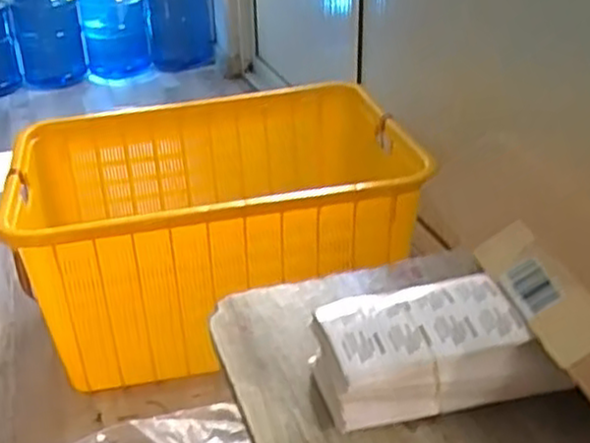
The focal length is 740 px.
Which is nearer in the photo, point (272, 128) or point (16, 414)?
point (16, 414)

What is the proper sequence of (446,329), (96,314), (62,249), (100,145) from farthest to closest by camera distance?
1. (100,145)
2. (96,314)
3. (62,249)
4. (446,329)

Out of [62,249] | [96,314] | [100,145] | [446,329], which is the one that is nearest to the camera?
[446,329]

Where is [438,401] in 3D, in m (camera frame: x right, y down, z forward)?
(0.104, 0.132, 0.557)

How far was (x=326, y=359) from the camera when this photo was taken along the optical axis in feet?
1.901

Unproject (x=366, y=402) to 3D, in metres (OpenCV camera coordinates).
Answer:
(0.051, 0.131, 0.543)

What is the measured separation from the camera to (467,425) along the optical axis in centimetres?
58.1

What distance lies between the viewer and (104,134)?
5.262ft

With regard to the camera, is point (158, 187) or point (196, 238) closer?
point (196, 238)

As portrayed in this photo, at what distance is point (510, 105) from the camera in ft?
6.652

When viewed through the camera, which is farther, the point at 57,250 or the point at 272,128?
the point at 272,128

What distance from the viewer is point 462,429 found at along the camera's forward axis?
1.894 feet

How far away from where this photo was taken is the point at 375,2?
199.4 cm

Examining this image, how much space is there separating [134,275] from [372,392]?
0.795 metres

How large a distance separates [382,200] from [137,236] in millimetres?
418

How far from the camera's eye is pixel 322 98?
1.720 metres

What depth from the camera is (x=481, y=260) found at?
2.057ft

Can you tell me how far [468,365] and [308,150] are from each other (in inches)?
48.53

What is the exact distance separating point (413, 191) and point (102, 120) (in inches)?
28.05

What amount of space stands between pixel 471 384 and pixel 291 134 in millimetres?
1227

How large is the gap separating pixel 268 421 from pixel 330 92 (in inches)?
48.86

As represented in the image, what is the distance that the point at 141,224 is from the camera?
1181 millimetres

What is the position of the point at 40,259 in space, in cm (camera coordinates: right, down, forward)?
(-42.0, 6.3, 117.8)
